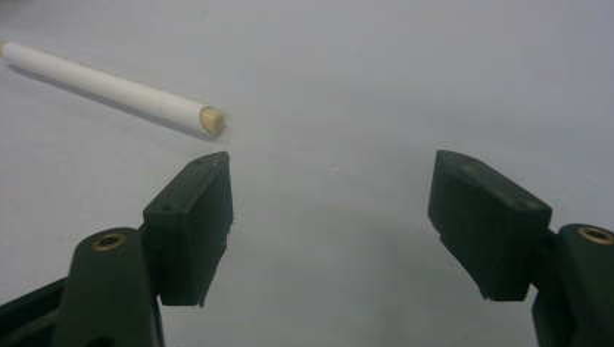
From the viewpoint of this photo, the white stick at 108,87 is 0.163 m away.
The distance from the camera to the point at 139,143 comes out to 0.156 m.
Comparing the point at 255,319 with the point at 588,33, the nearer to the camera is the point at 255,319.
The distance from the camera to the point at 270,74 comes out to 0.168 m.
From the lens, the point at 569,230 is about 0.066 m away.
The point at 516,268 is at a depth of 0.071 m.
